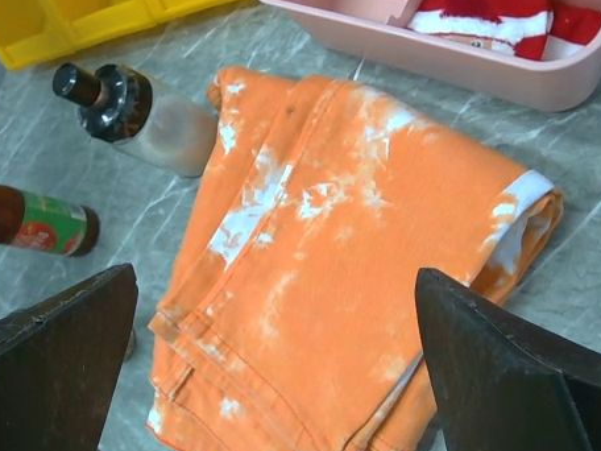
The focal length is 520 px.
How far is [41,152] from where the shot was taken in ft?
1.937

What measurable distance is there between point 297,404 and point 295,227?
4.64 inches

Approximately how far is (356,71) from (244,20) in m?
0.137

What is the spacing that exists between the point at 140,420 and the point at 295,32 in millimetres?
358

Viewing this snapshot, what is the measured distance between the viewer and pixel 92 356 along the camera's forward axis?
118 millimetres

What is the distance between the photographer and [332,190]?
358 millimetres

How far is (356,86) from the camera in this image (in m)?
0.356

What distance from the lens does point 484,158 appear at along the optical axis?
0.971 ft

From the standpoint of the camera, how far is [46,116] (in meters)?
0.599

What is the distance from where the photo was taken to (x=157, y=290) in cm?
46.2

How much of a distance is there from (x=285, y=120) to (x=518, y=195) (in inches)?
6.60

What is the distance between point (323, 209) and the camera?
359 millimetres

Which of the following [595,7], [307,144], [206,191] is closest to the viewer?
[595,7]

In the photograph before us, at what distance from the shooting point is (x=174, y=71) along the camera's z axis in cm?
50.7

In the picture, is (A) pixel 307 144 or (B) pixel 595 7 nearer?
(B) pixel 595 7

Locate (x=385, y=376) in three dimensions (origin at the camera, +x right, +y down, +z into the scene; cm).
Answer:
(4.9, 8.8, 30.5)

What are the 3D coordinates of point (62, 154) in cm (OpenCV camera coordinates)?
(-26.5, -7.9, 56.9)

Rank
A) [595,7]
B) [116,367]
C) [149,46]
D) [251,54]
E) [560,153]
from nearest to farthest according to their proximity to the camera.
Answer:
[116,367] < [595,7] < [560,153] < [251,54] < [149,46]

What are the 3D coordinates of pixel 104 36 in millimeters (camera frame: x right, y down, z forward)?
(-203, -196, 526)

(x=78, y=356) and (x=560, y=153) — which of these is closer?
(x=78, y=356)

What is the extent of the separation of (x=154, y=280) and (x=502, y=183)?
1.018 ft

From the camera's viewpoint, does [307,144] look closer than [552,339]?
No

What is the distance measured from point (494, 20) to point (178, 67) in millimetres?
314
